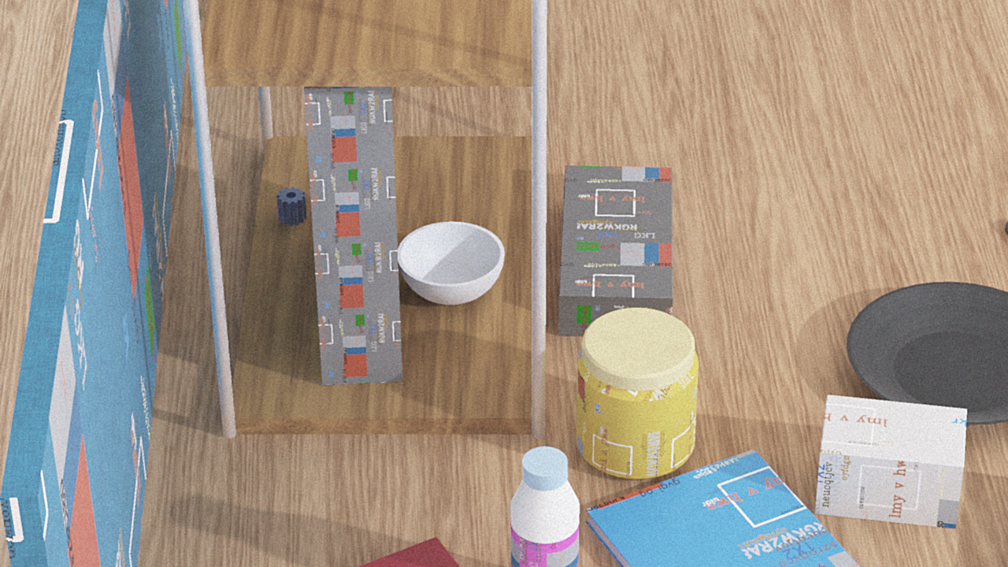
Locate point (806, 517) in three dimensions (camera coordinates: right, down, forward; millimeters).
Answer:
(215, 167, 1918)

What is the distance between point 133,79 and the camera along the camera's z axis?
1.972 metres

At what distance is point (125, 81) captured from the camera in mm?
1919

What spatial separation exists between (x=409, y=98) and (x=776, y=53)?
33.4cm

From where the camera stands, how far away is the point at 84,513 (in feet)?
5.317

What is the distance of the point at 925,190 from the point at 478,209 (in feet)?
1.234

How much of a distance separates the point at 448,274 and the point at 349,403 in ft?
0.554

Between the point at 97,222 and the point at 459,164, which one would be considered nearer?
the point at 97,222

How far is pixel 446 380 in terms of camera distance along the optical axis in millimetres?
2036

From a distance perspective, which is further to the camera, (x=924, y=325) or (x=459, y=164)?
(x=459, y=164)

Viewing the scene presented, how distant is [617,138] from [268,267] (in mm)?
350

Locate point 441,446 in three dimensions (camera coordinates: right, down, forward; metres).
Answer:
(-0.046, 0.121, 2.001)

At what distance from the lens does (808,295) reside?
7.028ft

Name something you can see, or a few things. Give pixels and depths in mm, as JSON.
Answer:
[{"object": "box", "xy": [614, 243], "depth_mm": 2129}, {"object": "bowl", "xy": [450, 261], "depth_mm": 2141}]

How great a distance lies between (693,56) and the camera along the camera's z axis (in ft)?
7.938

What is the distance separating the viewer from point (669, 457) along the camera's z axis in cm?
195.9

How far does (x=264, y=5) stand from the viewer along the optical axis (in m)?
1.876

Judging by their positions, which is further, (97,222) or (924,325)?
(924,325)
